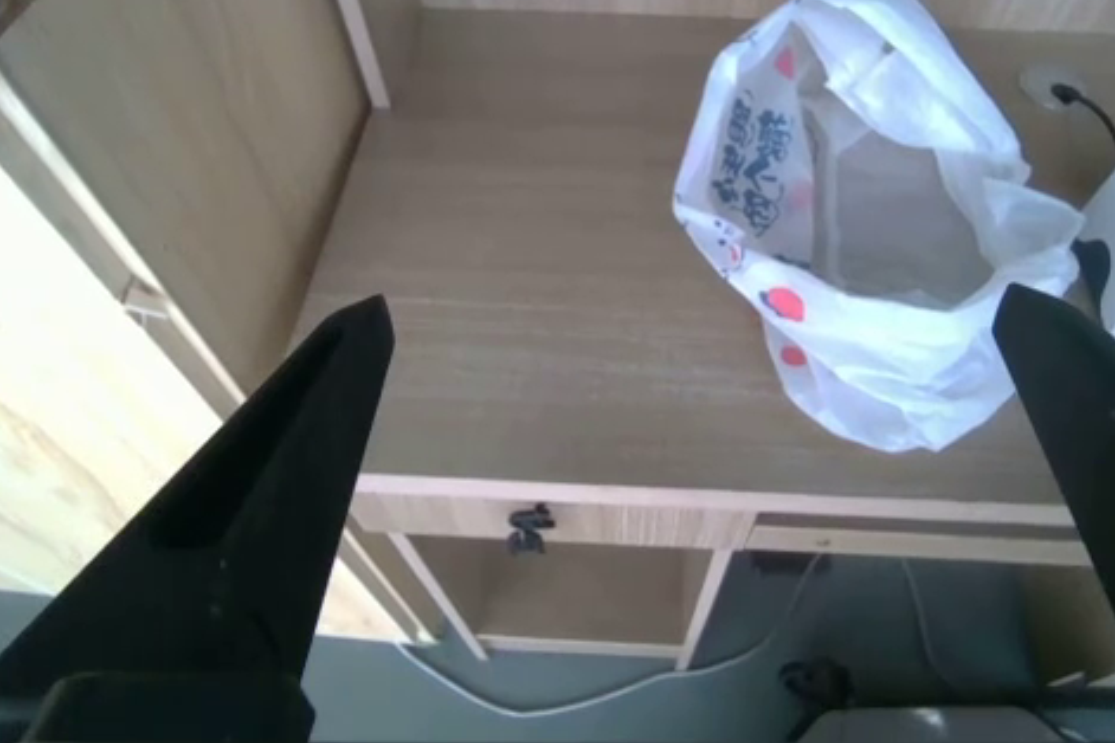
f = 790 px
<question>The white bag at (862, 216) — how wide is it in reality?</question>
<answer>272mm</answer>
